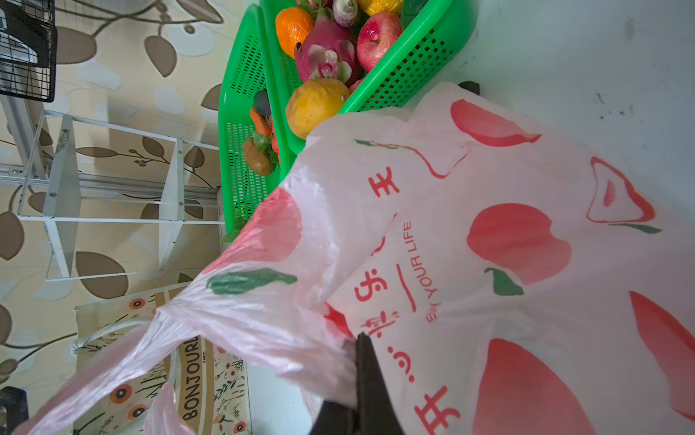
Which object lies further away from the lens, pixel x=151, y=141 or pixel x=547, y=91?
Answer: pixel x=151, y=141
Between pixel x=172, y=265 and pixel x=282, y=421, which is further from where the shot was taken?
Answer: pixel x=172, y=265
What's the distance from my viewpoint to pixel x=259, y=402? I need it in centimetres. A rough figure will do.
Answer: 55 cm
How much distance lies between pixel x=259, y=402 and pixel x=151, y=141, point to point? I need it in centimetres. A rough figure will do.
Answer: 68 cm
How far does pixel x=172, y=265 sit from pixel x=104, y=203? I need it in centimetres. A rough figure will do.
Answer: 26 cm
